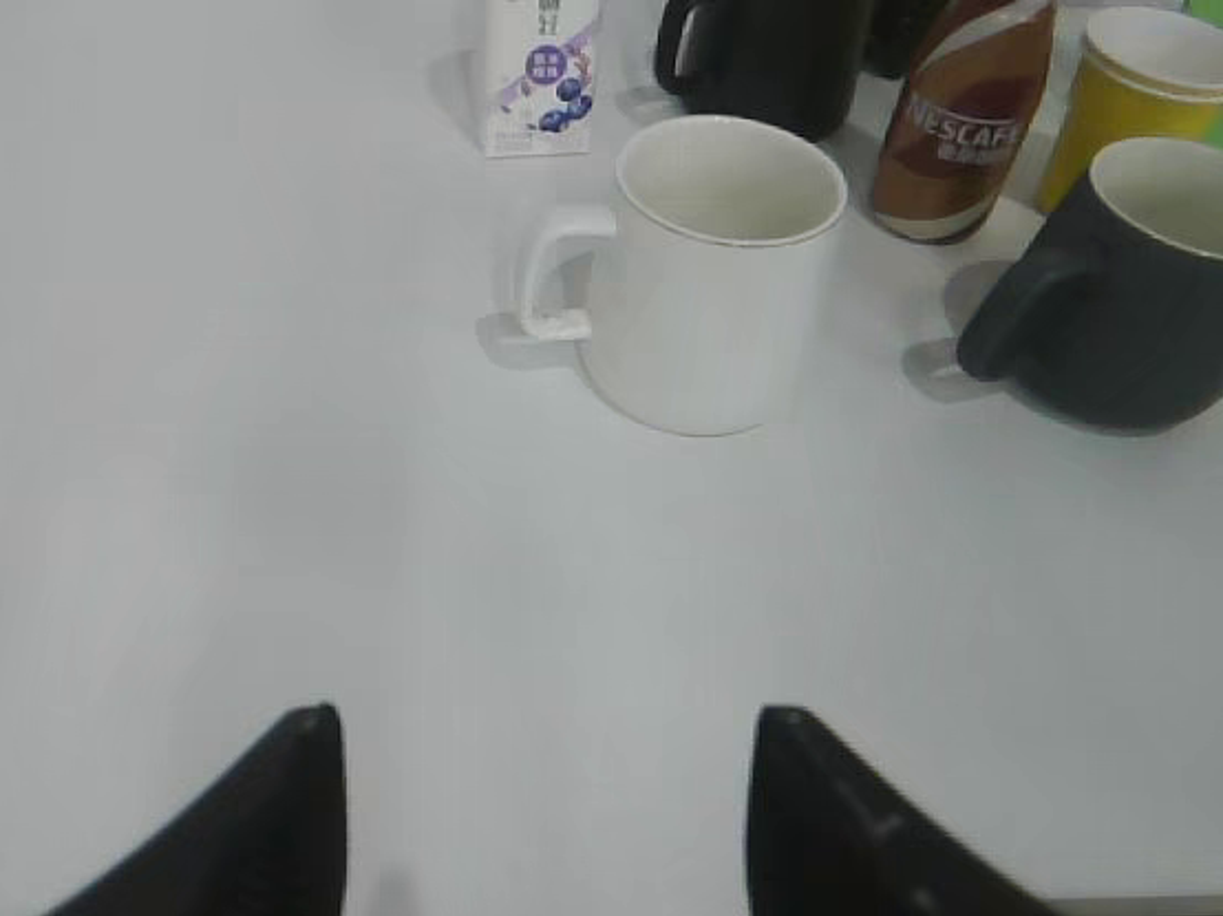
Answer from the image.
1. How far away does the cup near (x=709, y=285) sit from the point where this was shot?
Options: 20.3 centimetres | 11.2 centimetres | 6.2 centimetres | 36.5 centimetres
36.5 centimetres
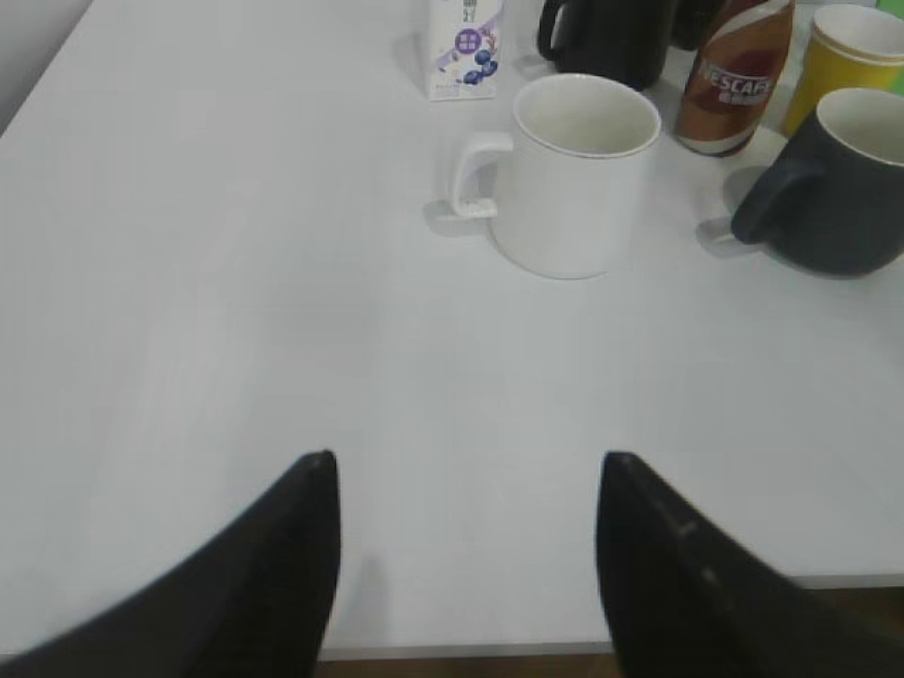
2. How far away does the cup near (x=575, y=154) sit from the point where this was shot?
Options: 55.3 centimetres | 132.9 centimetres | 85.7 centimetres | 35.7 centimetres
35.7 centimetres
